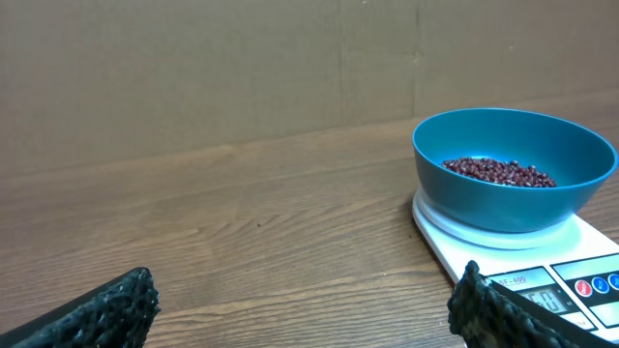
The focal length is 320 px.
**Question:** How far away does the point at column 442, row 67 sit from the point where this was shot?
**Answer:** 23.7 inches

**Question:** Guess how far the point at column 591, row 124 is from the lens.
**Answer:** 21.1 inches

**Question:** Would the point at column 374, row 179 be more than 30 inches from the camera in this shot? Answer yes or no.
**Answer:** no

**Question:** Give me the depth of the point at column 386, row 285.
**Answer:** 11.5 inches

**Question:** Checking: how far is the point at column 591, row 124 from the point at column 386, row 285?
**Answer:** 20.3 inches

